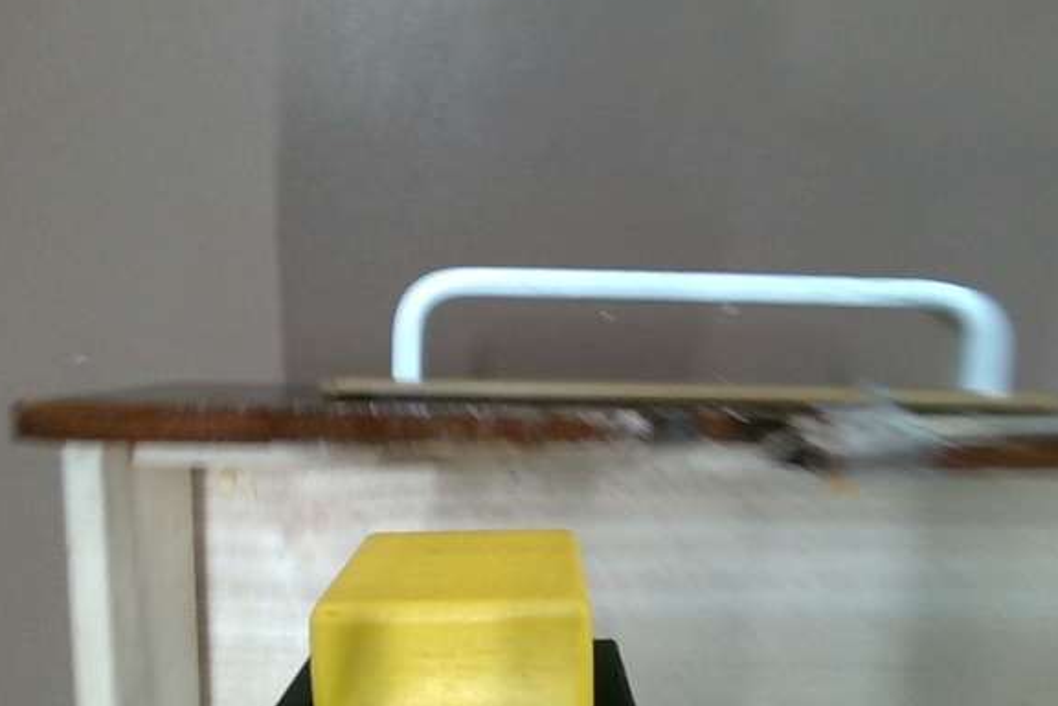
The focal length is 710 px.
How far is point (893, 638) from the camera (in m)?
0.241
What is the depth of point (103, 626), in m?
0.180
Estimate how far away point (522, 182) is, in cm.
29.8
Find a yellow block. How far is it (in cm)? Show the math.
Location: (452, 640)
Opposite edges: (313, 692), (592, 692)
Apparent size = 592 - 313 = 279 px
Actual size ≈ 5.1 cm
Depth = focal length * actual size / apparent size = 710 * 5.1 / 279 = 13.0 cm
